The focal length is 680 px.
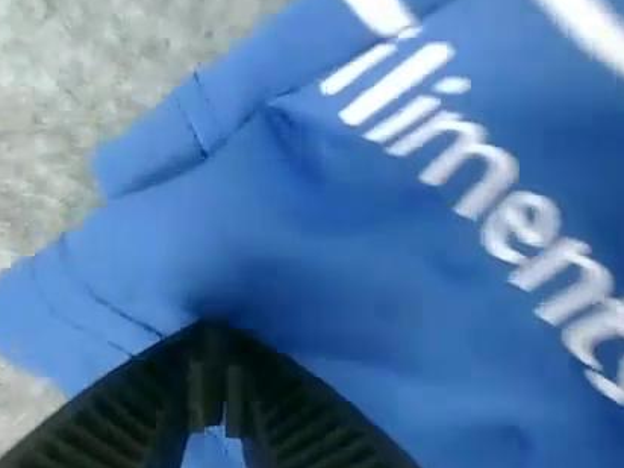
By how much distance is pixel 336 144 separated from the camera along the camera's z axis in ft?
0.398

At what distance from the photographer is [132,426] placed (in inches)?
3.95

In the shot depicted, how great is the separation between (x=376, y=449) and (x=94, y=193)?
7.4 centimetres

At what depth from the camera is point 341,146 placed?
0.398 ft

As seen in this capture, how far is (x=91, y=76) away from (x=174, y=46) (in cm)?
1.7

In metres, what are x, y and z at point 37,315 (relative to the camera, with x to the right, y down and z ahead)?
(-0.055, 0.016, 0.133)

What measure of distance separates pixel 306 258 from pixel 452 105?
0.123ft

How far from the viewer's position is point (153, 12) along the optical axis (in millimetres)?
123

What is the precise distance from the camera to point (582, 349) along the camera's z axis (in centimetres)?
13.1

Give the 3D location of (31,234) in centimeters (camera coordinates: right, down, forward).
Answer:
(-5.7, 0.0, 13.6)

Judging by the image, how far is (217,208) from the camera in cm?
12.2

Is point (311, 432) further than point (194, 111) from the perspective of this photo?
No

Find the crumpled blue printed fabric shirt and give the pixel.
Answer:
[482,336]

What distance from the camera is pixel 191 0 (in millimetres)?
123

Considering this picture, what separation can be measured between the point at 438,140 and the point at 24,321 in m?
0.088

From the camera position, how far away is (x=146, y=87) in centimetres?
12.8
